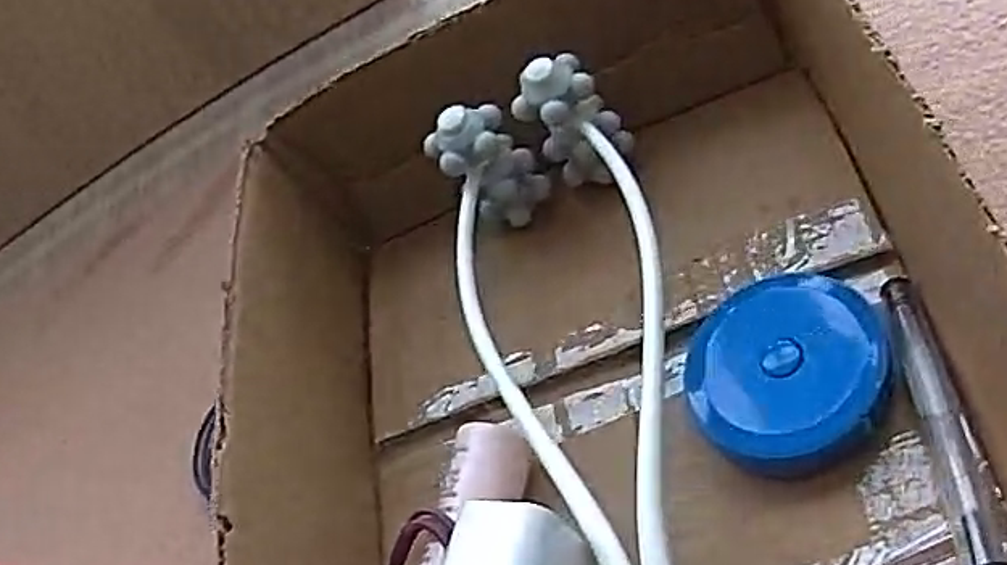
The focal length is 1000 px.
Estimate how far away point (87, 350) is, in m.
0.383
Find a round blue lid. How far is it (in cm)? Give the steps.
Pixel: (790, 371)
Endpoints: (723, 452), (856, 293)
Size in the image = sqrt((856 - 723)^2 + (452 - 293)^2) = 207 px
True size: about 4.9 cm
Distance = focal length * true size / size in the image = 1000 * 4.9 / 207 = 23.7 cm
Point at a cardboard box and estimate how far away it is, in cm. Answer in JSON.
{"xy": [780, 139], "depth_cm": 27.4}
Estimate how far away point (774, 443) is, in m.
0.220
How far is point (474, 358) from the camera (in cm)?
28.2
